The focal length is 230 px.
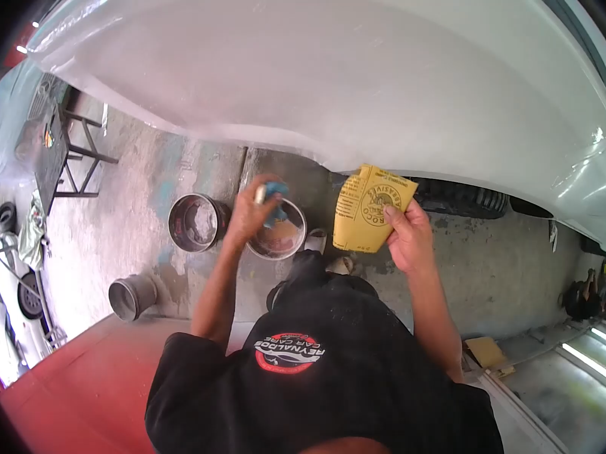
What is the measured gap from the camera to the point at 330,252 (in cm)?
149.7

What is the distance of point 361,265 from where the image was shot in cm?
146.0

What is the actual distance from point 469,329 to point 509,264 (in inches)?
26.98

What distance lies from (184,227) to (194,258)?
30.0 cm

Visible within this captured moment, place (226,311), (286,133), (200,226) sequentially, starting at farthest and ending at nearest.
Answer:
(200,226), (286,133), (226,311)

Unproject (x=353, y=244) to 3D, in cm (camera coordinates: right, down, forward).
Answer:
(7.9, 2.8, 35.9)

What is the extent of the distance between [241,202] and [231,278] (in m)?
0.15

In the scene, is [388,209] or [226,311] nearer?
[388,209]

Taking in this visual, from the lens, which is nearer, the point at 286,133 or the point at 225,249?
the point at 225,249

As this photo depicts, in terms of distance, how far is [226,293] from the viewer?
0.42 metres

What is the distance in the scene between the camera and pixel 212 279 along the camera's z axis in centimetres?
41.0

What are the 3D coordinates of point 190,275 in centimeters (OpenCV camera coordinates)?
(-81.8, 34.3, 152.4)

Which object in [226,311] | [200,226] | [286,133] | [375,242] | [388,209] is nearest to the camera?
[388,209]

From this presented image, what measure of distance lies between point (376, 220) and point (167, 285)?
68.82 inches

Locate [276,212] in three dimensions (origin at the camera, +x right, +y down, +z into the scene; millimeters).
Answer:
(-53, -29, 467)

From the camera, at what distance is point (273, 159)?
1405 millimetres

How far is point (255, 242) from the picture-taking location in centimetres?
129.7

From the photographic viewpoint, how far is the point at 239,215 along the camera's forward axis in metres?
0.43

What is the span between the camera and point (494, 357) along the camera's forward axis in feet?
4.21

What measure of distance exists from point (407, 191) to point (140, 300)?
1762mm

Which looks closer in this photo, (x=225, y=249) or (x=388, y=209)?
(x=388, y=209)

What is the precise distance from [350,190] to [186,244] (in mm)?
1147

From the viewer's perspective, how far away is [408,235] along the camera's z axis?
12.51 inches
